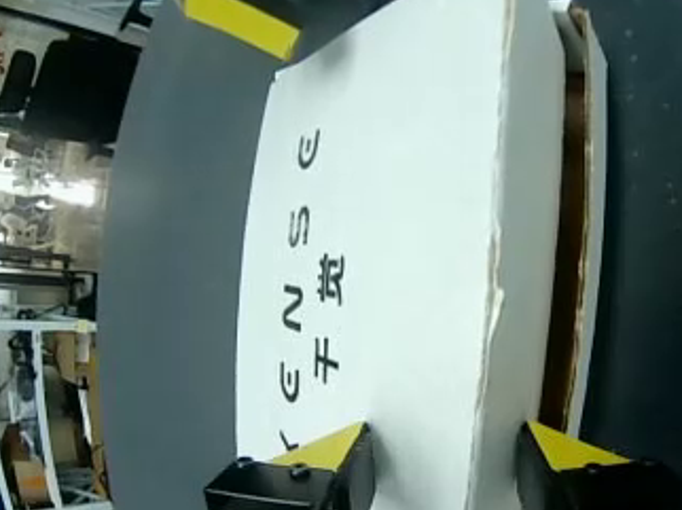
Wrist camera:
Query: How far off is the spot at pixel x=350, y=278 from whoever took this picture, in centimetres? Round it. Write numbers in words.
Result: thirteen centimetres
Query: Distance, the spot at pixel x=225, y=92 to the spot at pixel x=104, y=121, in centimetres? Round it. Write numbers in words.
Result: one hundred sixty-one centimetres
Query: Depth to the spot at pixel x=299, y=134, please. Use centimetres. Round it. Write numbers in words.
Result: seventeen centimetres
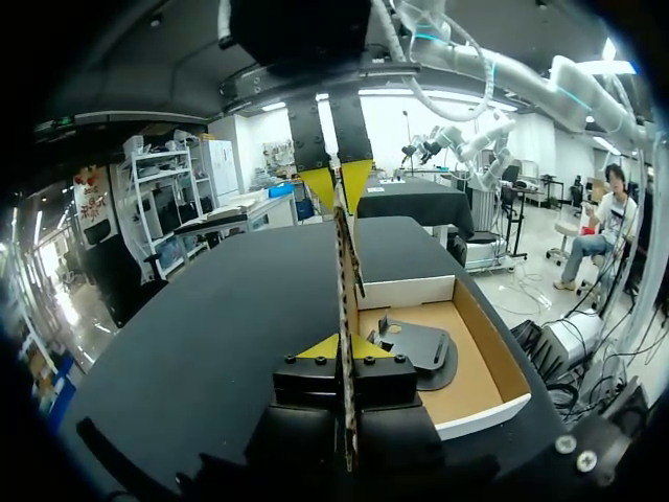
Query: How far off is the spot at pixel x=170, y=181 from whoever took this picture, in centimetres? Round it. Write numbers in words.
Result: two hundred thirty-two centimetres
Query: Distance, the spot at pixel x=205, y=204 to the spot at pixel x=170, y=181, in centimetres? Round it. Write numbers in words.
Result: eighty centimetres
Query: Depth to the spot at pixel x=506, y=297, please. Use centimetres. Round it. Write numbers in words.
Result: one hundred thirty centimetres
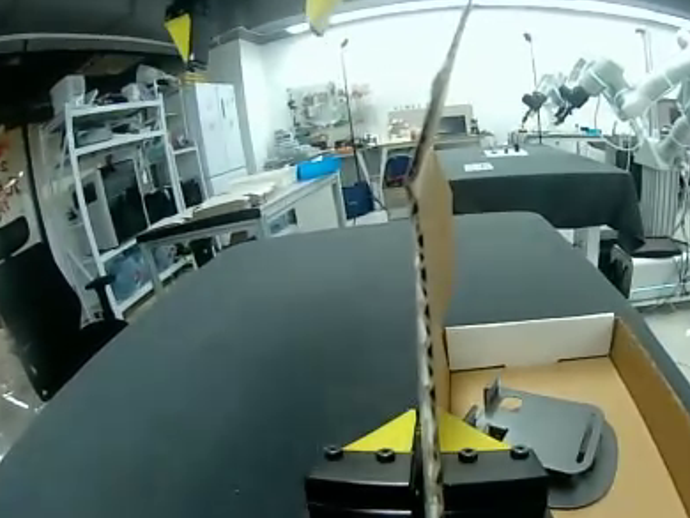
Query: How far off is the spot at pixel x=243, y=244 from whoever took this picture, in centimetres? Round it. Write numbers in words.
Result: eighty-four centimetres
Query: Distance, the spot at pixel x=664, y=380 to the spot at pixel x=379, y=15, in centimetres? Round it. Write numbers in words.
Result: four hundred eighty-eight centimetres
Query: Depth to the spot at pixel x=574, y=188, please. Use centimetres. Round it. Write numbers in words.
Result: one hundred two centimetres
